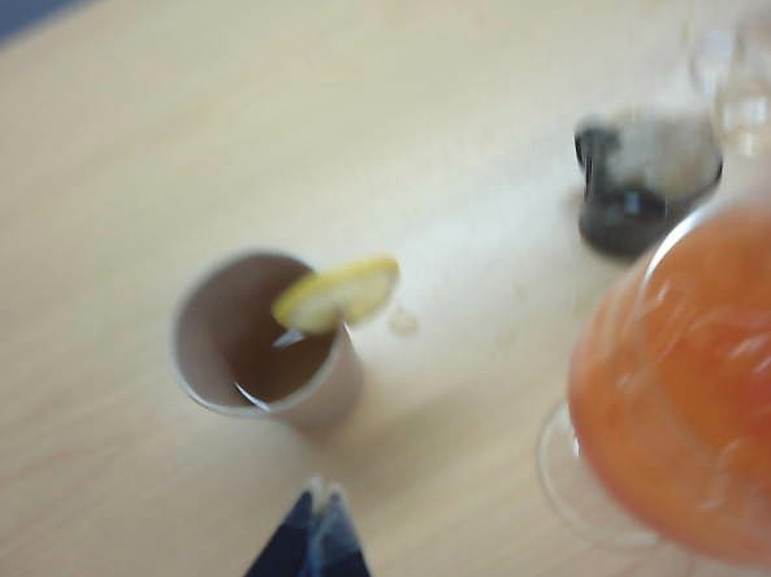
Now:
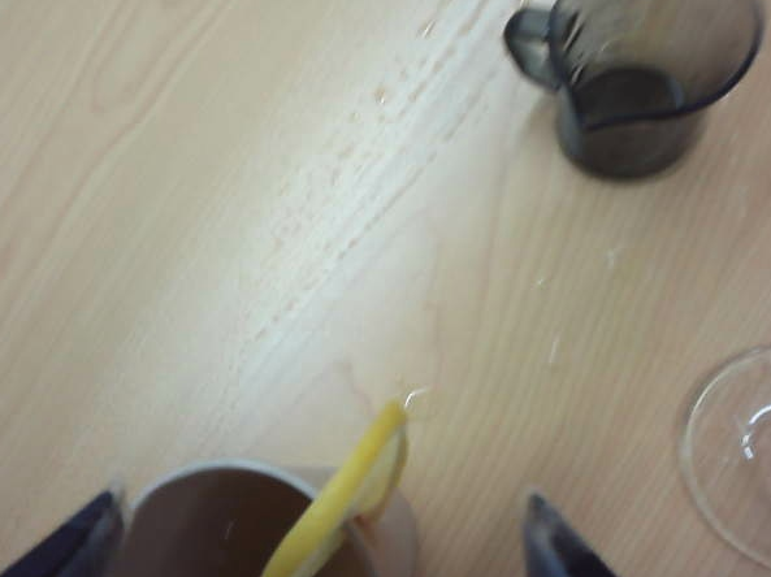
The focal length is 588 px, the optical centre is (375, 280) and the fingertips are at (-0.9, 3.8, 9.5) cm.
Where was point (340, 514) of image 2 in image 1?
[337, 287]
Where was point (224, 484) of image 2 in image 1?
[281, 278]
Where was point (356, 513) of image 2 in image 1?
[345, 306]
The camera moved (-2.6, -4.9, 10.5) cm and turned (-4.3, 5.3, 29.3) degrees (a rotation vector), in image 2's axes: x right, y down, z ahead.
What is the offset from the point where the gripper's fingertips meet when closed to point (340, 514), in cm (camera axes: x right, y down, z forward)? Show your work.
Match in image 1: (337, 287)
Lens distortion: small
With the camera's turn undone = (337, 287) rotated by (4.3, -5.3, -29.3) degrees = (281, 276)
Parallax in y = 276 - 514 = -238 px
Pixels from centre = 276 - 280 = -4 px
Depth = (focal length · move down - pixels from centre · move ahead) / parallax = (588 · (-4.9) - (-4) · 10.5) / (-238) = (-2881.2 - (-42)) / (-238) = -2839.2 / (-238) = 11.9 cm
Right of the camera = (x - centre x) · depth / focal length = (340 - 375) · 11.9 / 588 = -0.7 cm
Down from the camera = (y - centre y) · depth / focal length = (514 - 280) · 11.9 / 588 = 4.7 cm
Offset = (right, down, depth) - fingertips = (-0.7, 4.7, 11.9) - (-0.9, 3.8, 9.5) = (0.2, 0.9, 2.4) cm
Between the fingers? no
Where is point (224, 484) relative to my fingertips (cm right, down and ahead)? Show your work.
Match in image 1: (281, 278)
Lens distortion: small
With the camera's turn undone = (281, 278) rotated by (4.3, -5.3, -29.3) degrees = (227, 296)
Parallax in y = 296 - 484 = -188 px
Pixels from centre = 296 - 280 = 16 px
Depth = (focal length · move down - pixels from centre · move ahead) / parallax = (588 · (-4.9) - 16 · 10.5) / (-188) = (-2881.2 - 168) / (-188) = -3049.2 / (-188) = 16.2 cm
Right of the camera = (x - centre x) · depth / focal length = (224 - 375) · 16.2 / 588 = -4.2 cm
Down from the camera = (y - centre y) · depth / focal length = (484 - 280) · 16.2 / 588 = 5.6 cm
Offset = (right, down, depth) - fingertips = (-4.2, 5.6, 16.2) - (-0.9, 3.8, 9.5) = (-3.3, 1.8, 6.7) cm
Between the fingers? no
